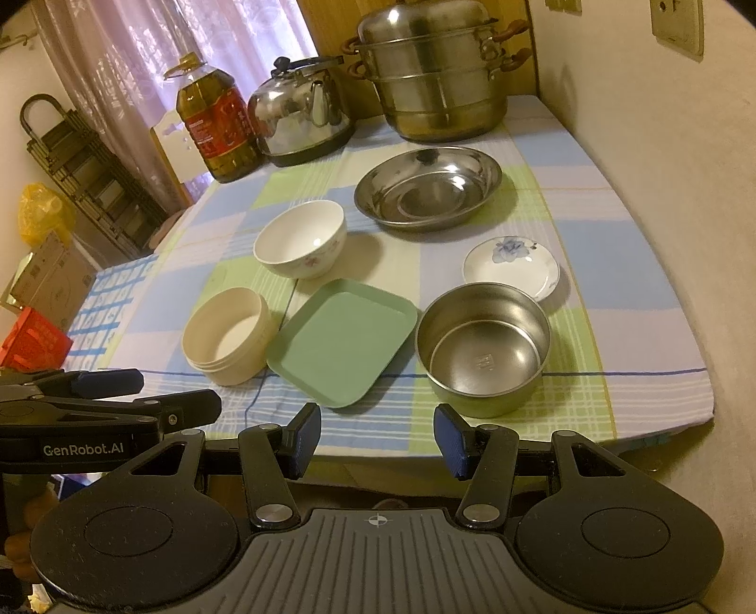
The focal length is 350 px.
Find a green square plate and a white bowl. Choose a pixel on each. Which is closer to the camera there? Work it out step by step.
Green square plate: pixel (345, 335), depth ≈ 38.3 cm
White bowl: pixel (300, 242), depth ≈ 47.3 cm
Comparison: 38.3 < 47.3
Answer: green square plate
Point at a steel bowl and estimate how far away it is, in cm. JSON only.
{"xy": [431, 188], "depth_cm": 50.3}
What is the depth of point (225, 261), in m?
0.56
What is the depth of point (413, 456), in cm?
28.3
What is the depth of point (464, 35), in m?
0.42
